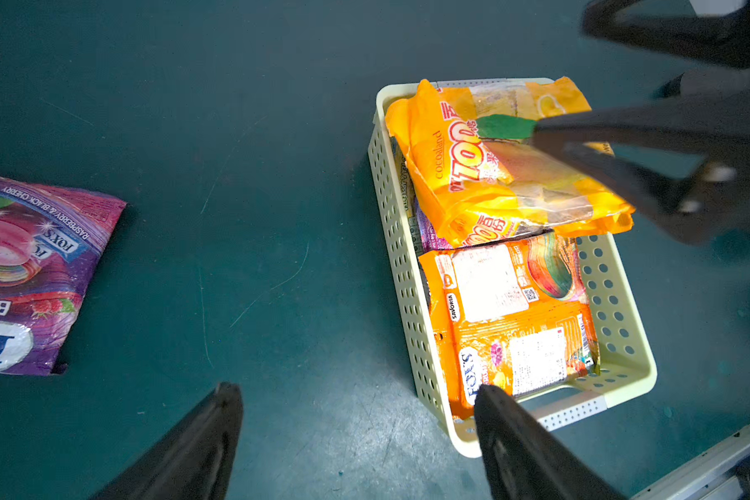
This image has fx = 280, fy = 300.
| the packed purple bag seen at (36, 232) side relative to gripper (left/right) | Left. |
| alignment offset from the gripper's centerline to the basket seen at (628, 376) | Right: 252 mm and down: 134 mm. |
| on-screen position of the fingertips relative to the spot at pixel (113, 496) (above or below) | Above. |
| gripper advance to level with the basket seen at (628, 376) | 117 mm. |
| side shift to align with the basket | Right: 252 mm. |
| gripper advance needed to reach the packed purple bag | 149 mm. |
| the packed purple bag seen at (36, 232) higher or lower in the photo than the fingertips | Higher. |
